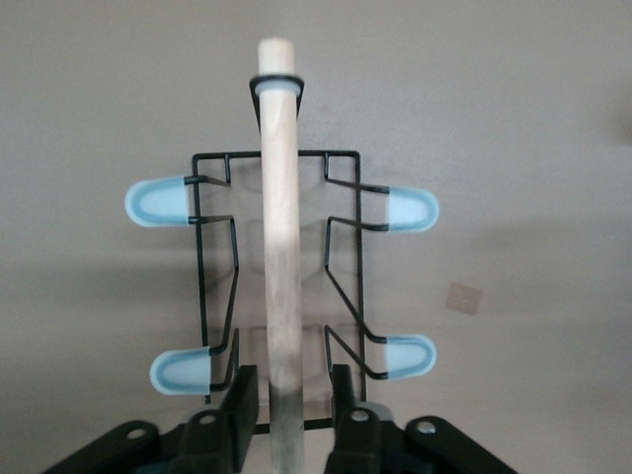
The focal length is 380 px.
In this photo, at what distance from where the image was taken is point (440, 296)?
333 millimetres

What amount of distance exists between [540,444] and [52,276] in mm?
449

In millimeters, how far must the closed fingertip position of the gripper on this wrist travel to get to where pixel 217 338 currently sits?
170

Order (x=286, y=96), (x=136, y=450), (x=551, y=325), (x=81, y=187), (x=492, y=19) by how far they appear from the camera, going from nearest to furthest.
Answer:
(x=136, y=450), (x=286, y=96), (x=81, y=187), (x=492, y=19), (x=551, y=325)

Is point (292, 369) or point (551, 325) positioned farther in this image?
point (551, 325)

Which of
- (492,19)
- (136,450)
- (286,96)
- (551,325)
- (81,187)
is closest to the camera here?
(136,450)

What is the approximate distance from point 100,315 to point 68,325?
0.026 metres

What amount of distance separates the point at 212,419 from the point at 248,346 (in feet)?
0.679

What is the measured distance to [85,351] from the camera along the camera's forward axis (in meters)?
0.306

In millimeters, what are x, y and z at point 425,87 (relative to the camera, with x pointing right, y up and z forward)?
(89, 129, 320)

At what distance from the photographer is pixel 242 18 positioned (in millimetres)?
301

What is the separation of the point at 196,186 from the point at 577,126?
333mm

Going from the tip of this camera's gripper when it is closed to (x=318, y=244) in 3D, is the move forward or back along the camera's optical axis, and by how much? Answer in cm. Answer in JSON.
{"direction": "forward", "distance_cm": 15.5}

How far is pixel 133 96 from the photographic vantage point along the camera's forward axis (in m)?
0.297

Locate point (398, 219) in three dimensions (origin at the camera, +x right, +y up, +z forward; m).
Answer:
(0.035, 0.010, 0.169)

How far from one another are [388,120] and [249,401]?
0.827ft

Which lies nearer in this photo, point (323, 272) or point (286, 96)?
point (286, 96)

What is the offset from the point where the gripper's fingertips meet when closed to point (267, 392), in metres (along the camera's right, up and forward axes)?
(-0.034, -0.066, 0.159)

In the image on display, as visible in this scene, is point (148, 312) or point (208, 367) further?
point (148, 312)

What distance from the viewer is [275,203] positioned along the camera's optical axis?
149 mm

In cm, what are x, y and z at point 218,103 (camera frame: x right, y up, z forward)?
(-8.0, 11.0, 30.4)

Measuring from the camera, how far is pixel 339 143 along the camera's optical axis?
315 millimetres

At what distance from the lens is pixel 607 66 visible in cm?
33.4

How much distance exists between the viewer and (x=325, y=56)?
31.0 centimetres

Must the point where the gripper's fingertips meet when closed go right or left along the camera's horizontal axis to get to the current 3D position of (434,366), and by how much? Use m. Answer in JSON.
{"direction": "right", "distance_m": 0.113}

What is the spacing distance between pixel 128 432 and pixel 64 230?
248 millimetres

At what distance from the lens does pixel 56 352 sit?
0.304 meters
